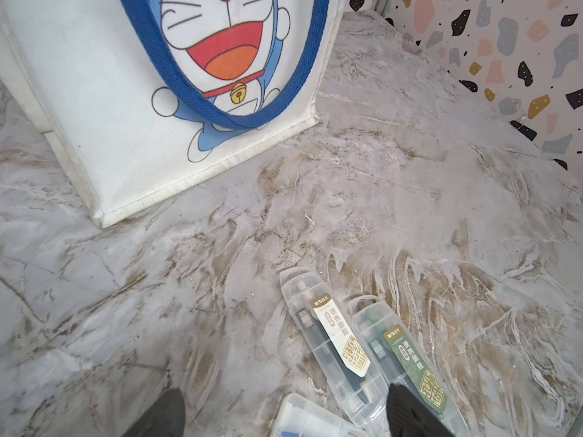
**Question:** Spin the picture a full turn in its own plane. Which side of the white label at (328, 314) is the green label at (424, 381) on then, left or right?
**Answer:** right

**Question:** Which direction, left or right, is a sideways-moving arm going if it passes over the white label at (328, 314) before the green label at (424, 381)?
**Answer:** right

